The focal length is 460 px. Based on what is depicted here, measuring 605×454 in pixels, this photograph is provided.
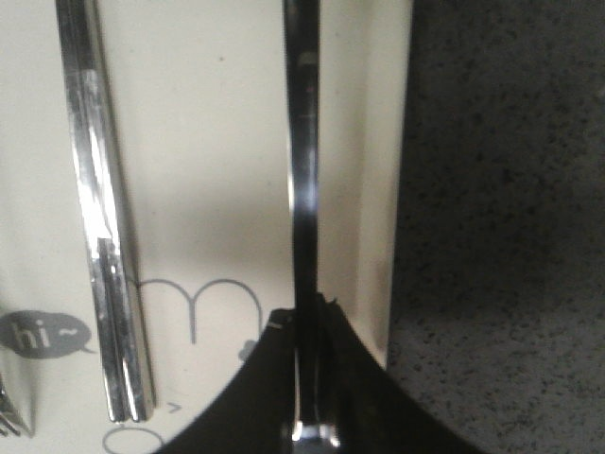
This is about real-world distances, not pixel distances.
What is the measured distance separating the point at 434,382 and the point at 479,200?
0.065 m

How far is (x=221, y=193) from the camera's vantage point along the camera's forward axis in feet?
0.469

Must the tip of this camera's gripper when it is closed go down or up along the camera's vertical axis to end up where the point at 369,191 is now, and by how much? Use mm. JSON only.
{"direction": "up", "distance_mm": 39}

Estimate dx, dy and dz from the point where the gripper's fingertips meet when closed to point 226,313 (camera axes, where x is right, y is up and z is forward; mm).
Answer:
(-27, 0, 38)

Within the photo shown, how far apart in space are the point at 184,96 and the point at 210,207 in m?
0.034

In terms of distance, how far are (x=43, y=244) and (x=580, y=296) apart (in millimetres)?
173

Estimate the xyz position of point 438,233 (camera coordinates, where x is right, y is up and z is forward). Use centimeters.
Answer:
(4.4, -0.5, 14.7)

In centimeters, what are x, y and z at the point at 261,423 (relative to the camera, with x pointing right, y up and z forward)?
(-0.6, -3.0, 6.8)

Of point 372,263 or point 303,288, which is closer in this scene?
point 303,288

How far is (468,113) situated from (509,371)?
0.089 metres

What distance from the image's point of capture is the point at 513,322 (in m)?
0.155

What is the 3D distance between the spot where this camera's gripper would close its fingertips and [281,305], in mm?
38

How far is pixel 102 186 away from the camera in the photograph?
143 mm

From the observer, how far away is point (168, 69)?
134 mm

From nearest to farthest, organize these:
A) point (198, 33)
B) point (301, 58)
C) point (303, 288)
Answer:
point (301, 58)
point (303, 288)
point (198, 33)

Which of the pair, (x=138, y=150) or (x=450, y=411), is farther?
(x=450, y=411)

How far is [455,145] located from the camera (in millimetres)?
140

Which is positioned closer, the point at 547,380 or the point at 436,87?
the point at 436,87

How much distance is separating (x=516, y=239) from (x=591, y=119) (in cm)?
4.1

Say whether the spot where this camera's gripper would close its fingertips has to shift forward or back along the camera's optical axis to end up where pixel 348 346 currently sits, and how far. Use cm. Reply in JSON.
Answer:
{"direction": "back", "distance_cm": 2.5}

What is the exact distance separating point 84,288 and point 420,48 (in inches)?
5.01

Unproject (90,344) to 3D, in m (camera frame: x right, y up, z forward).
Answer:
(-0.070, -0.043, 0.158)

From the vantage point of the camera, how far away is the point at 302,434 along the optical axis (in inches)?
4.93

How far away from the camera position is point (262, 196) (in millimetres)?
143

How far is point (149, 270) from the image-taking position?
0.493ft

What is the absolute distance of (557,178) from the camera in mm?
143

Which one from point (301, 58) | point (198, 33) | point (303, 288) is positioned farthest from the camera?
point (198, 33)
